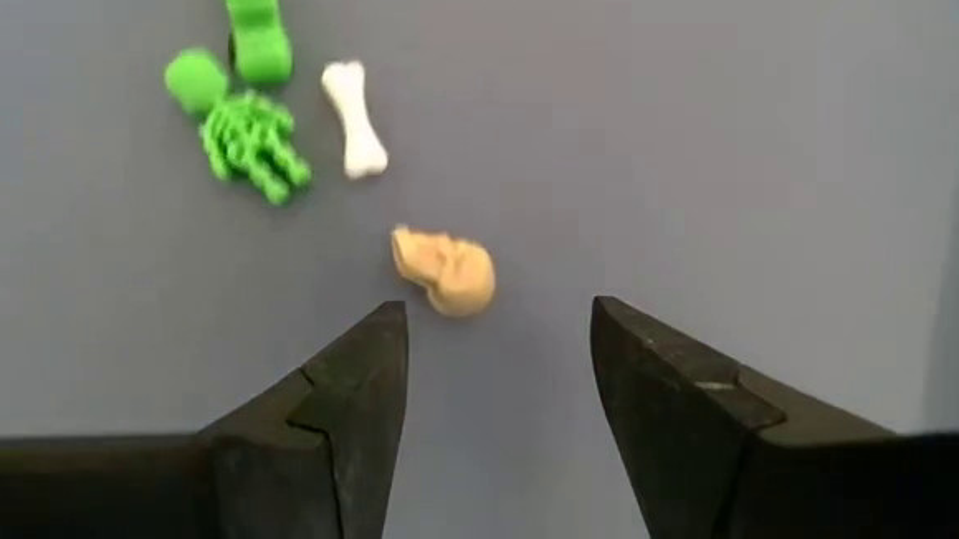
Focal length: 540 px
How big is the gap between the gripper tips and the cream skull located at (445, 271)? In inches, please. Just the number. 0.6
